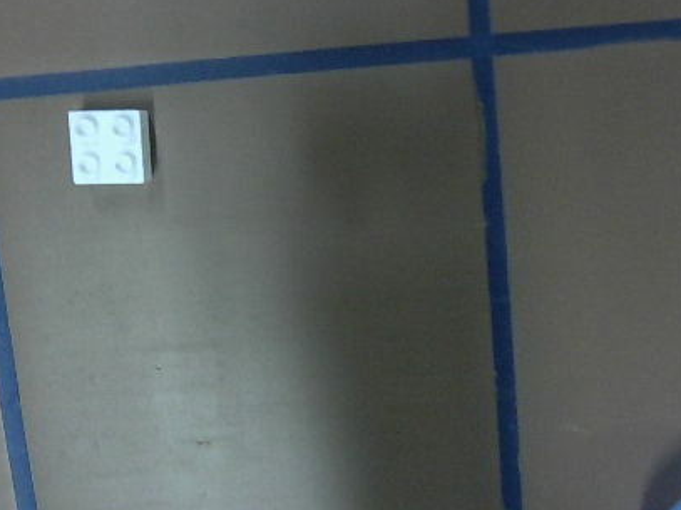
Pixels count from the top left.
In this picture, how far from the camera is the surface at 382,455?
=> 376 mm
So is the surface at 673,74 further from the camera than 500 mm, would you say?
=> No
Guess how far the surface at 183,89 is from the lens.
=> 347 mm
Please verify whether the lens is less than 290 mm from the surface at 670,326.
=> No
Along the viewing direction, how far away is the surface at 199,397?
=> 367 mm
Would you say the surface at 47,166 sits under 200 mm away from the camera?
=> No
